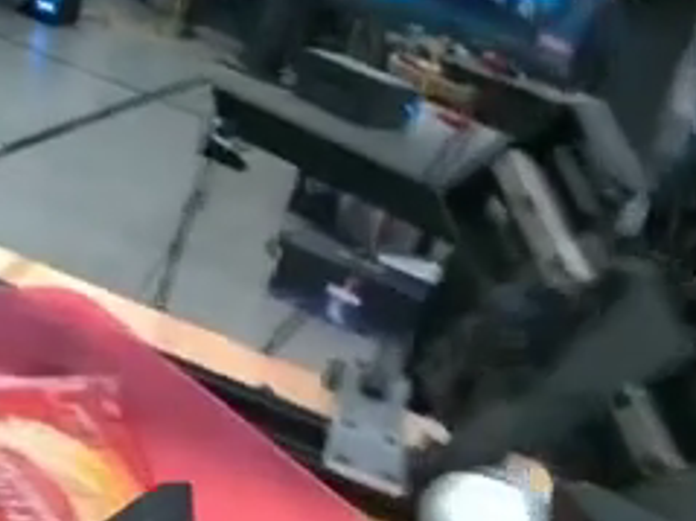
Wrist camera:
- Please report the distance between the lens and point (371, 71).
- Approximately 105.2 cm.
- the depth at point (479, 30)?
- Approximately 118.0 cm.
- Say whether point (327, 301) is located less than 700 cm from the camera that shot this.
- Yes.
- What's the range from the camera to point (406, 190)?
- Approximately 96.1 cm.
